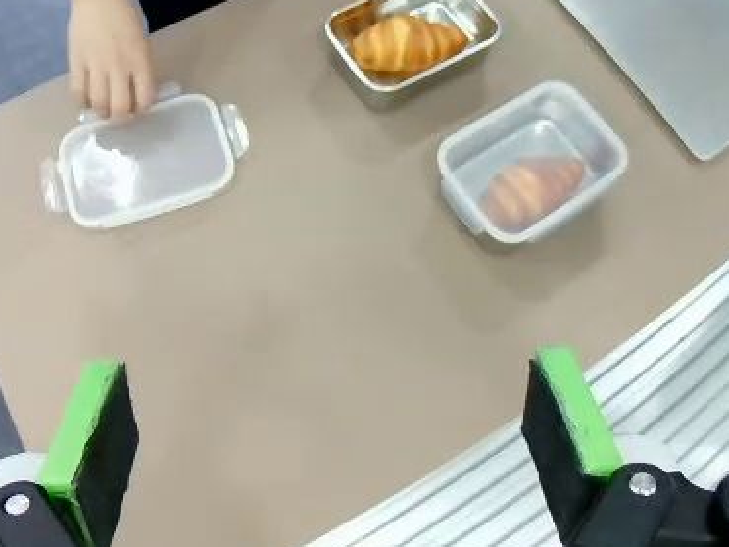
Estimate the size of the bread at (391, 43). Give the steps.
Real size ≈ 13.2 cm
Edges: (352, 41), (463, 47)
Size in pixels = sqrt((463 - 352)^2 + (47 - 41)^2) = 111 px
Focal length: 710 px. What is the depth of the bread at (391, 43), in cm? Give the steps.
Depth = focal length * real size / size in pixels = 710 * 13.2 / 111 = 84.4 cm
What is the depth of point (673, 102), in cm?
82.0
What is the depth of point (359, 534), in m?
0.72
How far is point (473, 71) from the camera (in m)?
0.83
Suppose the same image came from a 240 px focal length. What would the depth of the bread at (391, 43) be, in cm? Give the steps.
Depth = focal length * real size / size in pixels = 240 * 13.2 / 111 = 28.5 cm
